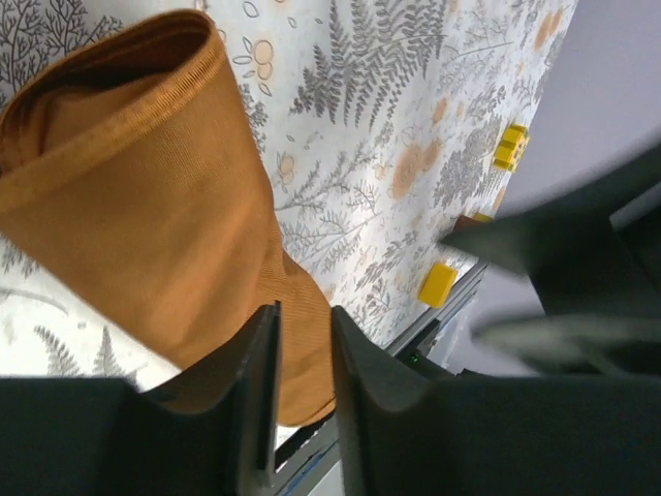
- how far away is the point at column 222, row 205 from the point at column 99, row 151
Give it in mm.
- Close to 48 mm.
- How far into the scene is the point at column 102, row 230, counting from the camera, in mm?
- The depth is 122 mm.
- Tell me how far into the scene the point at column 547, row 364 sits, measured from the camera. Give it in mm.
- Roughly 205 mm.
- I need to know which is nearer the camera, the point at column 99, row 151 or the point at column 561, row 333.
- Pretty sure it's the point at column 99, row 151.
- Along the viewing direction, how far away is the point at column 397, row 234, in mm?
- 400 mm or so.
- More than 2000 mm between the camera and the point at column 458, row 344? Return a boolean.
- false
